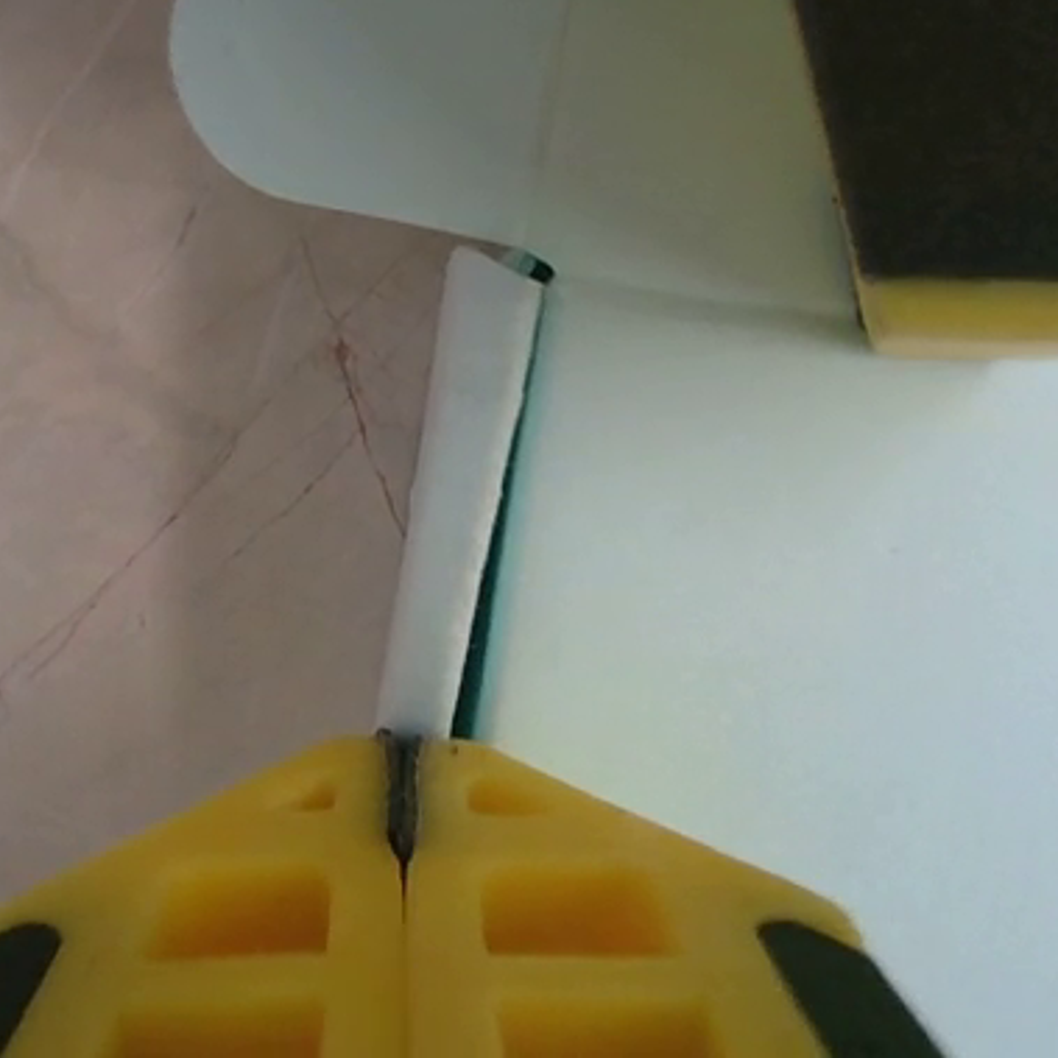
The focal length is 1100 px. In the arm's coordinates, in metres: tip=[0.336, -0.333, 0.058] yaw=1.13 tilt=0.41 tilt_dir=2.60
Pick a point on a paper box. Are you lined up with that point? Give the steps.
Paper box: pixel (917, 671)
Where the gripper would land: (392, 686)
Error right in the image ~ 0.059 m
Error up in the image ~ 0.002 m
Image right, in the arm's axes = (cos(yaw), sin(yaw)) = (cos(1.13), sin(1.13)) = (0.427, 0.904)
Image up, in the arm's axes = (-sin(yaw), cos(yaw)) = (-0.904, 0.427)
Move = error right * image right + error up * image up = 0.059 * (0.427, 0.904) + 0.002 * (-0.904, 0.427) = (0.023, 0.054) m
Target = tip + move = (0.336, -0.333) + (0.023, 0.054) = (0.359, -0.279) m
Distance to move = sqrt(0.023**2 + 0.054**2) = 0.059 m
Lined up (within 0.02 m)? 0.059 >= 0.02, so no
